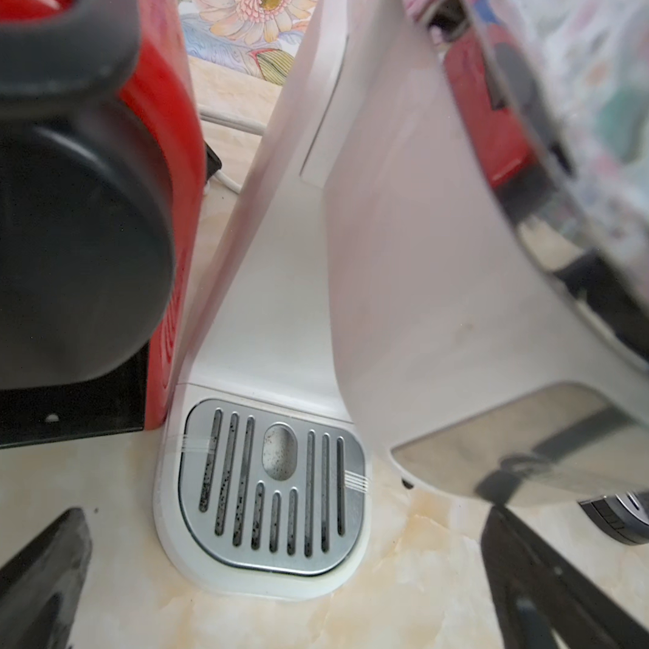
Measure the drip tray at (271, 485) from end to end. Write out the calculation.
True size ≈ 9.9 cm
Edges: (180, 474), (363, 509)
Size in the image = sqrt((363 - 180)^2 + (509 - 474)^2) = 186 px
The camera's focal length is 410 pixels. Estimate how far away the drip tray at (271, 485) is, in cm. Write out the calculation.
Depth = focal length * true size / size in the image = 410 * 9.9 / 186 = 21.8 cm
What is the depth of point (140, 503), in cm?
20.2
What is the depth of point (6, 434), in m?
0.194
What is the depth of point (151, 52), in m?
0.074
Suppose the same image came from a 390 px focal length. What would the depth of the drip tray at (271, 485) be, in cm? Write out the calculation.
Depth = focal length * true size / size in the image = 390 * 9.9 / 186 = 20.8 cm
